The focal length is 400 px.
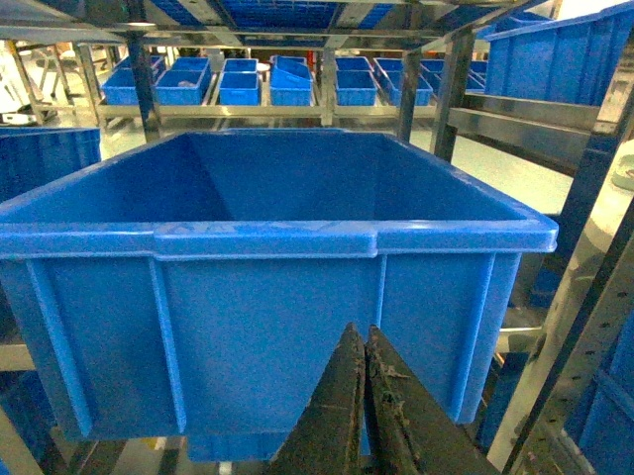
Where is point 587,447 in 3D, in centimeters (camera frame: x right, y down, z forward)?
(43.1, 32.7, 63.7)

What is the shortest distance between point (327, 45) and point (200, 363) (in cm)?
82.7

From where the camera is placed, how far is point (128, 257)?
222 mm

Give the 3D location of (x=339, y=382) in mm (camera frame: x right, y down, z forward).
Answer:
(3, 26, 76)

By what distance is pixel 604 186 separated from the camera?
38.0cm

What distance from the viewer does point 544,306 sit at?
501 mm

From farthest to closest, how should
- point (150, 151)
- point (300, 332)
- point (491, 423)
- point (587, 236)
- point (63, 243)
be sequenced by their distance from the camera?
point (491, 423)
point (150, 151)
point (587, 236)
point (300, 332)
point (63, 243)

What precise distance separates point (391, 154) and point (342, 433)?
575mm

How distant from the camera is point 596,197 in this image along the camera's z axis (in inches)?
15.56

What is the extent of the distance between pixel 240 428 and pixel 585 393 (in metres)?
0.596

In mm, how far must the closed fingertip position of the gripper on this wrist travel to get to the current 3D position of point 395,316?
156

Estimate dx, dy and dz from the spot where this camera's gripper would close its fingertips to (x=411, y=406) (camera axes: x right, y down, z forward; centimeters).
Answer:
(0.7, 0.6, -3.1)

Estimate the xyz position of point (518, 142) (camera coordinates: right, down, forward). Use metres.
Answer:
(0.346, -0.181, 0.693)

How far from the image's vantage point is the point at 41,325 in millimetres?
239

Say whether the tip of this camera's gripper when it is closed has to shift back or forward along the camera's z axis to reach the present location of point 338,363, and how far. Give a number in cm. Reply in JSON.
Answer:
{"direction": "back", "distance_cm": 2.0}

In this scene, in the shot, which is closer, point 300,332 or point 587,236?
point 300,332

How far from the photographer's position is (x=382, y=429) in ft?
0.253

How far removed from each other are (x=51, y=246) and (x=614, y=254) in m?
0.483

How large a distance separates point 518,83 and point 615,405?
2.383 feet

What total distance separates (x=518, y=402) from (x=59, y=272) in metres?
0.594

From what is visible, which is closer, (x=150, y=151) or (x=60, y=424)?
(x=60, y=424)

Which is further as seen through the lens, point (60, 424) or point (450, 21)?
point (450, 21)

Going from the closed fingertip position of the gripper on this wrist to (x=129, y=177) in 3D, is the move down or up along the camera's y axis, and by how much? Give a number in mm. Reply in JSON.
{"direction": "up", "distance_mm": 95}

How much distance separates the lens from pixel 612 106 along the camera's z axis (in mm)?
361

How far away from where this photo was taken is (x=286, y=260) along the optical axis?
227mm

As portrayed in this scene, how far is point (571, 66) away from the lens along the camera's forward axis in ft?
2.536

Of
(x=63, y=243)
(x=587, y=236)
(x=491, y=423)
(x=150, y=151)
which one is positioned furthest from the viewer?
(x=491, y=423)
